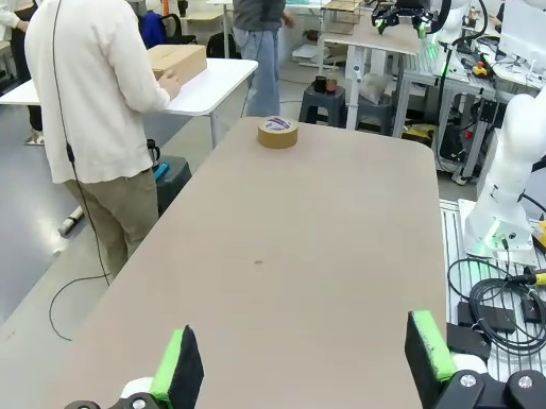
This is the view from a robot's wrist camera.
the depth at point <410, 179> in m? Round it.
=> 0.9 m
the depth at point <308, 302> in m? Round it.
=> 0.6 m
the depth at point <261, 233> in m? Round it.
=> 0.8 m
the depth at point <319, 48> in m? Round it.
=> 4.0 m
the depth at point <402, 79> in m? Round it.
=> 2.2 m
the depth at point <36, 183> in m? Round it.
=> 2.5 m
What's the z-distance of point <443, 163> from the camera in m? Round it.
=> 2.5 m
How far off is point <36, 183> from point <261, 233> in m? Round it.
=> 2.4 m
